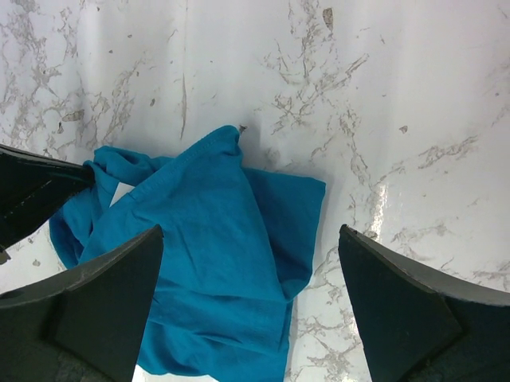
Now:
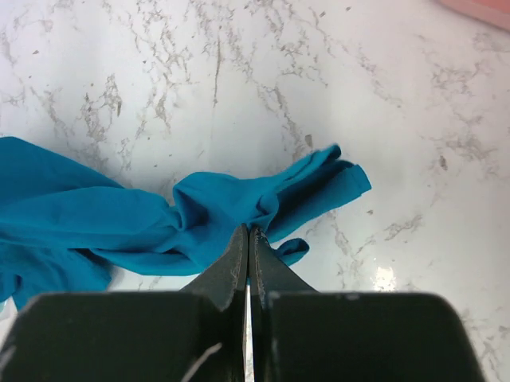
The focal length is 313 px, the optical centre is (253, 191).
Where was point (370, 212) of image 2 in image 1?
[404, 129]
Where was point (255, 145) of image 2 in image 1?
[249, 23]
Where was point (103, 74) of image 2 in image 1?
out of view
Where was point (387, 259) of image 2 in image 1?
[417, 194]
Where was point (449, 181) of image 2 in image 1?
out of view
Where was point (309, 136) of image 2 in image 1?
[329, 10]
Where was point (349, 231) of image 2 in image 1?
[371, 153]
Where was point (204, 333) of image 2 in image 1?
on the gripper
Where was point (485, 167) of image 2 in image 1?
out of view
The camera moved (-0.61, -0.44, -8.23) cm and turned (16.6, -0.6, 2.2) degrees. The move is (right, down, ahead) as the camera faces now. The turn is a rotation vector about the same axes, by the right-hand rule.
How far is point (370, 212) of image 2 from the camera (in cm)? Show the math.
In image 1: (404, 129)
Lens distortion: small
Without the rotation = (404, 129) rotated by (-16.6, 0.6, -2.2) degrees = (405, 215)
Disparity in x = 405 - 370 = 35 px
Pixels from centre = 405 - 253 = 152 px
Depth = (focal length · move right - pixels from centre · move ahead) / disparity = (313 · (-0.61) - 152 · (-8.23)) / 35 = (-190.93 - (-1250.96)) / 35 = 1060.03 / 35 = 30.3 cm
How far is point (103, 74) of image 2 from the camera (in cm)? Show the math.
In image 1: out of view, so can't triangulate
Depth by eye ≈ 41.7 cm
